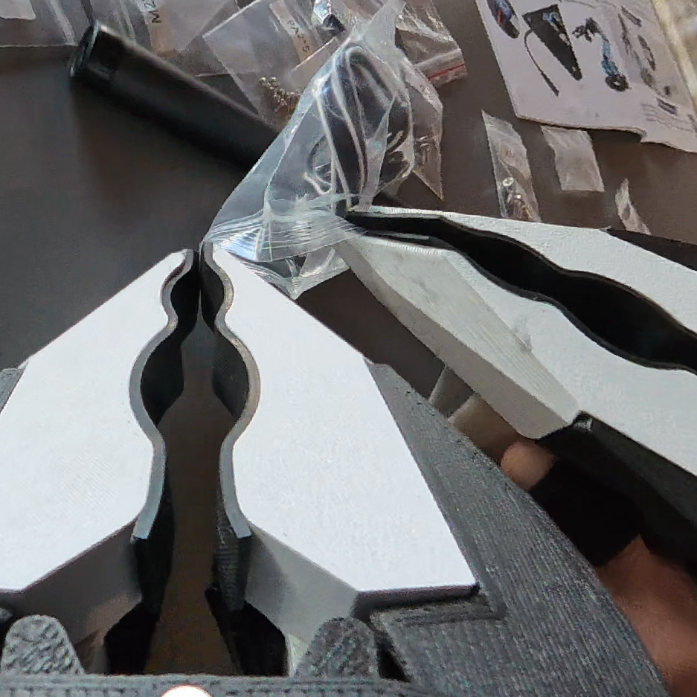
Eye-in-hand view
Of the surface at (x=132, y=433) and the surface at (x=53, y=194), the one nearer the lens is the surface at (x=132, y=433).
Depth-wise, of the surface at (x=200, y=130) and the surface at (x=12, y=175), the nearer is the surface at (x=12, y=175).
The Euclidean distance from the surface at (x=1, y=596) to the surface at (x=132, y=433) measures 2.7 centimeters.
In the depth comparison of the surface at (x=1, y=596) and the surface at (x=142, y=77), the closer one is the surface at (x=1, y=596).
The surface at (x=200, y=130) lies at a distance from the surface at (x=53, y=194) of about 4.7 centimeters.
The surface at (x=436, y=297) appears at a camera distance of 14.2 centimeters.
